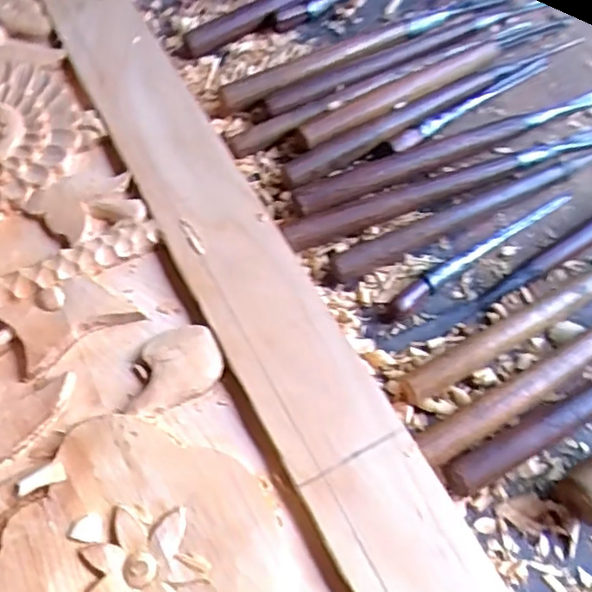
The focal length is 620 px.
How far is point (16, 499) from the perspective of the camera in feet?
0.789

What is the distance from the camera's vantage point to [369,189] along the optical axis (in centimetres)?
37.4

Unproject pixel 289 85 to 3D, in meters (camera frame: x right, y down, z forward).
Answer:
(-0.004, -0.141, 0.416)

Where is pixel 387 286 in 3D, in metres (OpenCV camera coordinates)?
(0.053, -0.005, 0.355)

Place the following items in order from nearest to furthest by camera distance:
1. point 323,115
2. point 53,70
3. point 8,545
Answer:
point 8,545 → point 53,70 → point 323,115

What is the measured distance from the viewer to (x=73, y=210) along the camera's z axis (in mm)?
307

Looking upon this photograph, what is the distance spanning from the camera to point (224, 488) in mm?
241

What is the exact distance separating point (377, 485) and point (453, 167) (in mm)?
220

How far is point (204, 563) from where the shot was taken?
229 mm

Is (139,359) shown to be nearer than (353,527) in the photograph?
No

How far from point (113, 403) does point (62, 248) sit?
0.266ft

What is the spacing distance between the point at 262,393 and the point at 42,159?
0.172 m

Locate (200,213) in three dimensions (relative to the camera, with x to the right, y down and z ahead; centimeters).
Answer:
(-4.7, -4.1, 30.7)

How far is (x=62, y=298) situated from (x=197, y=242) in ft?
0.218

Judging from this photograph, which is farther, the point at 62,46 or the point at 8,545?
the point at 62,46

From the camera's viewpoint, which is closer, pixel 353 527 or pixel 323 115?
pixel 353 527

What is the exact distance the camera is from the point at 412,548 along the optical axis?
0.236 meters

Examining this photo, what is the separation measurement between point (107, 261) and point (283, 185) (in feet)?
0.432

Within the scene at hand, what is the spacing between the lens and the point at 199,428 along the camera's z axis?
0.262 metres

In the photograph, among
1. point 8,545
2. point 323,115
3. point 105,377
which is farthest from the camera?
point 323,115

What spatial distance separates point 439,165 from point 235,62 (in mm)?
162

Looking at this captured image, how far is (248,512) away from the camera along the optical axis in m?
0.237

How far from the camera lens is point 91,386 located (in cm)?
26.9
